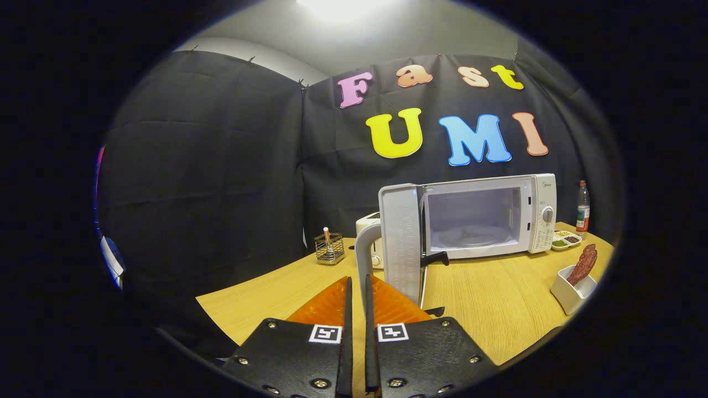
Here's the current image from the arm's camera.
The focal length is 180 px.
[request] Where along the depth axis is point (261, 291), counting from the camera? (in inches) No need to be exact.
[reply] 15 in
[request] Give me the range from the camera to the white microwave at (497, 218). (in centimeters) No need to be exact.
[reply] 51 cm
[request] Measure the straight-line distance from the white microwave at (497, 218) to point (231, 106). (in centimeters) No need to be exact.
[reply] 143 cm
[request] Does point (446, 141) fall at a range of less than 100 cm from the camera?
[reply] yes
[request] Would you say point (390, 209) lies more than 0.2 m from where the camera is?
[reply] no
